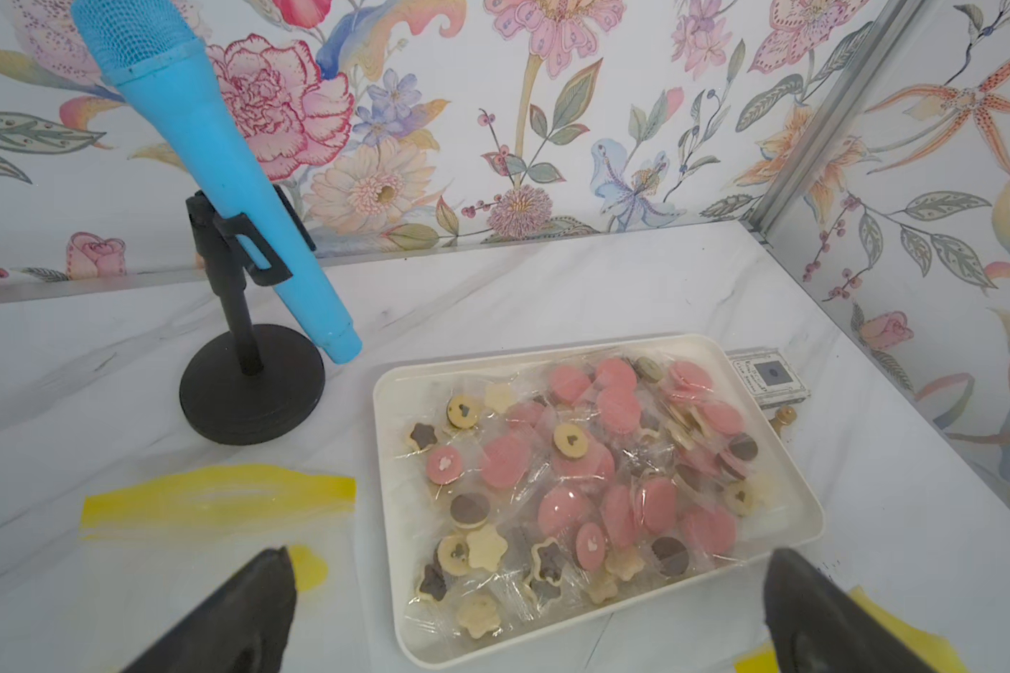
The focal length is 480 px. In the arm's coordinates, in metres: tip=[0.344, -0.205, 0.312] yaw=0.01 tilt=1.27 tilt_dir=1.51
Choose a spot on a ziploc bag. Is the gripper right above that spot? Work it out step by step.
Ziploc bag: pixel (170, 532)
Spot straight below the gripper: below the picture
Offset right in the picture ≈ -0.192 m
Offset up in the picture ≈ 0.104 m
Picture right, in the arm's axes = (cos(yaw), sin(yaw)) = (cos(0.01), sin(0.01)) = (1.000, 0.010)
Picture up, in the arm's axes = (-sin(yaw), cos(yaw)) = (-0.010, 1.000)
Move = offset right · picture right + offset up · picture up = -0.192 · (1.000, 0.010) + 0.104 · (-0.010, 1.000) = (-0.193, 0.102) m
New position = tip + move = (0.344, -0.205) + (-0.193, 0.102) = (0.151, -0.103) m
Distance to move = √((-0.193)² + 0.102²) = 0.218 m
Lined up (within 0.02 m)? 0.218 ≥ 0.02, so no
